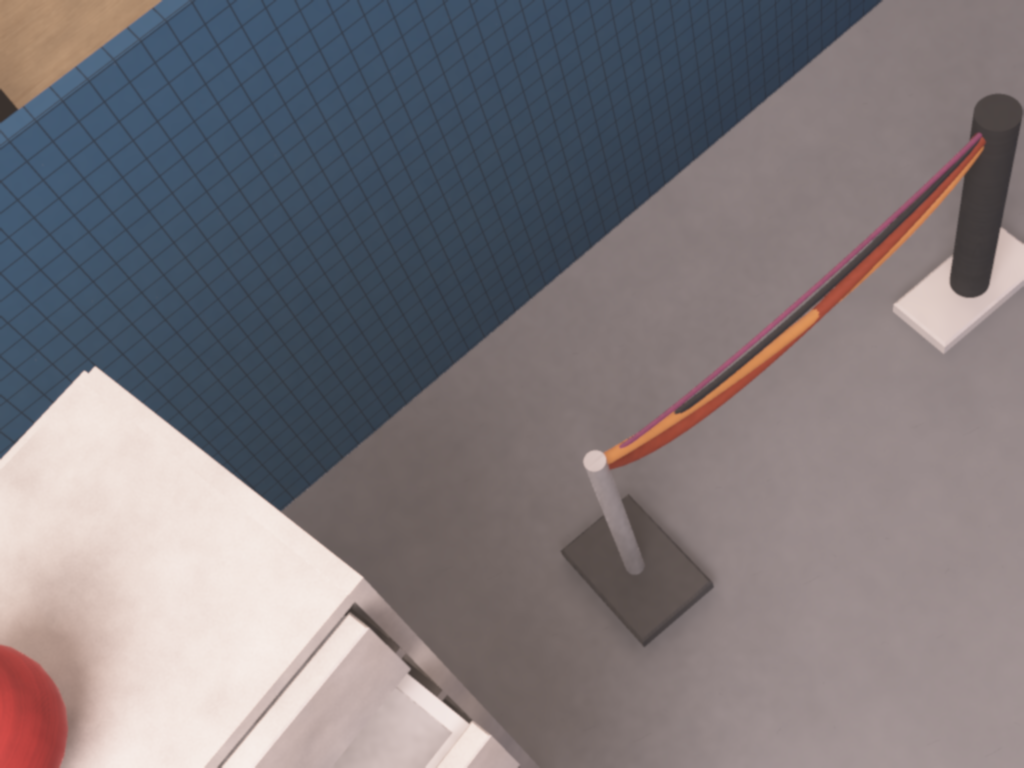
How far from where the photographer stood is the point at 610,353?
109.3 cm

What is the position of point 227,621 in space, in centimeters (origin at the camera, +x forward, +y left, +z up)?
(59.4, 12.4, -10.3)

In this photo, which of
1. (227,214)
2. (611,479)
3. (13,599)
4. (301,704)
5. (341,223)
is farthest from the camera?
(341,223)

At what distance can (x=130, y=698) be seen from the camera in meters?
0.587

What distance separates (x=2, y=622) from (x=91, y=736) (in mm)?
75

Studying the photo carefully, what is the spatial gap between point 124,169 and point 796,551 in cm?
59.5

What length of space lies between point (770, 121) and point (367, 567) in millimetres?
505

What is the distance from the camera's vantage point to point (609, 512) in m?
0.882

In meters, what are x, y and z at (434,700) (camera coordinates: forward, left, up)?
(0.669, 0.038, -0.155)

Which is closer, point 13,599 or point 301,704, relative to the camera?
point 301,704

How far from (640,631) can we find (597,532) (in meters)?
0.082

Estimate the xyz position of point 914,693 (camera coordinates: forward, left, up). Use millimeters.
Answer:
(927, -274, -210)

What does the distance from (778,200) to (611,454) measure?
0.386 metres

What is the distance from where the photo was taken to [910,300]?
3.422ft

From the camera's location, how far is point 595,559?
100.2cm

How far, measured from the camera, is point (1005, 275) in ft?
3.399

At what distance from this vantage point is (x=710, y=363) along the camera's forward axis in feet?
3.513

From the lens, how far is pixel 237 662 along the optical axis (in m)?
0.585

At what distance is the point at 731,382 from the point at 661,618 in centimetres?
19.9

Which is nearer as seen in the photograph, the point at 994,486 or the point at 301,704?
the point at 301,704

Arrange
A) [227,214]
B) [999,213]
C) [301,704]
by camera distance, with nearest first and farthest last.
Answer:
[301,704], [999,213], [227,214]

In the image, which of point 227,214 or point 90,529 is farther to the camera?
point 227,214

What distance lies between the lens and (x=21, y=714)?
1.755 feet
